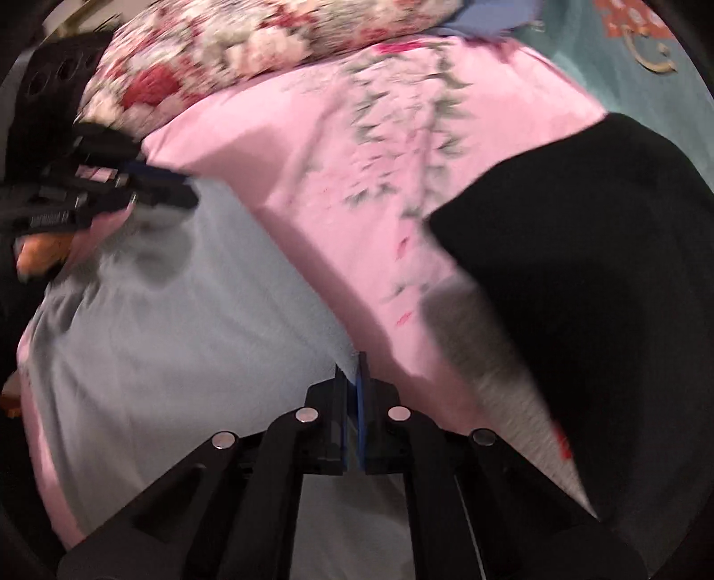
[request] Distance of the spot at [292, 256] from the lens?
[reply] 16.0 cm
[request] Does the spot at [213, 103] sit beyond the 10 cm mark from the camera? True or false?
[reply] true
[request] What distance is the spot at [314, 500] from the camera at?
[reply] 10.5 cm
[request] So how far away from us is the spot at [315, 486] in this picture?
[reply] 10.8 cm
[request] What's the straight distance from the spot at [314, 500] over to the spot at [315, 486]?
[reply] 0.8 cm
[request] How far is the spot at [368, 143] from me, looking through this camera?
[reply] 18.3 cm
[request] Depth to the spot at [220, 106], please.
[reply] 23.4 cm
[request] what depth is the spot at [404, 333] at
[reply] 13.6 cm
